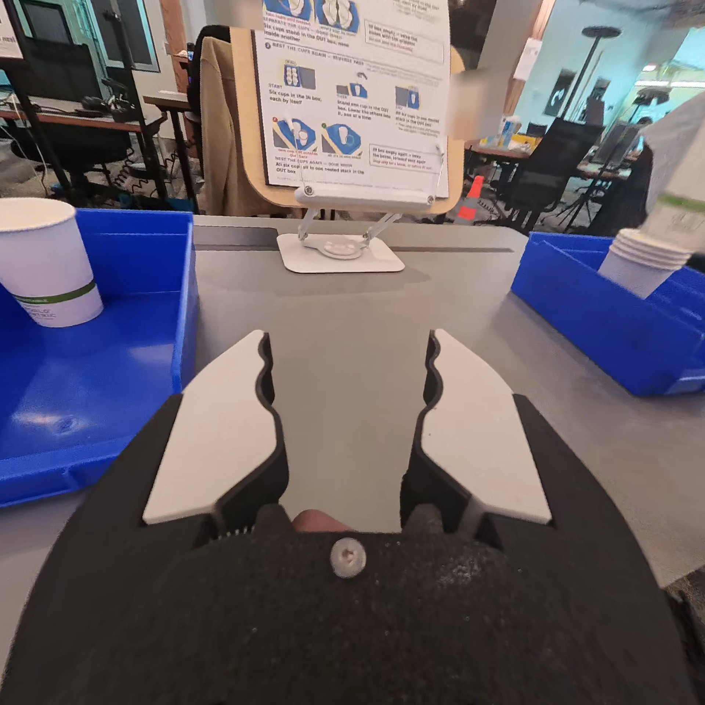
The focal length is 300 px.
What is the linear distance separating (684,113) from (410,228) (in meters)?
1.754

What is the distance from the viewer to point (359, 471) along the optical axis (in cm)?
24.7

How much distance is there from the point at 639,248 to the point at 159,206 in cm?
235.1

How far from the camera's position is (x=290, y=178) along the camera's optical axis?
1.281 ft

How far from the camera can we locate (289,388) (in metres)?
0.305

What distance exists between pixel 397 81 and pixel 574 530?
55.2cm

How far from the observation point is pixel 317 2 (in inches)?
14.54

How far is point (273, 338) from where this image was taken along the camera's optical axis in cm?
36.0

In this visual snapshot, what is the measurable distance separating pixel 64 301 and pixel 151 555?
37.6cm

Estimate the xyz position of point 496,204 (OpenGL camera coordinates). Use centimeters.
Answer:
(183.4, 188.5, -377.3)

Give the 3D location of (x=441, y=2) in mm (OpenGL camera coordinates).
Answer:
(128, 506, -427)

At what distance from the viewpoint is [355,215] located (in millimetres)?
3278

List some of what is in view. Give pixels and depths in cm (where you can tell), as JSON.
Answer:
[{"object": "green band", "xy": [62, 296]}, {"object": "blurred white cup", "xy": [679, 172]}, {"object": "grey table", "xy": [343, 305], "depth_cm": 43.9}, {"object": "white stand", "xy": [343, 252], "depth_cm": 55.5}]

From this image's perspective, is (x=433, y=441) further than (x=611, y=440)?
No

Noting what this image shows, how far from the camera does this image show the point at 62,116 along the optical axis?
62.59 inches

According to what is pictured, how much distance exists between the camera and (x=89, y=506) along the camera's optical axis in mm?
60

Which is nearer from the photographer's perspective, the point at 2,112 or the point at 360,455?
the point at 360,455

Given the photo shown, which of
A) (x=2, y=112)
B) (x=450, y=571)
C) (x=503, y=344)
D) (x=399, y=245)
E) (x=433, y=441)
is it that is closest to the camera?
(x=450, y=571)
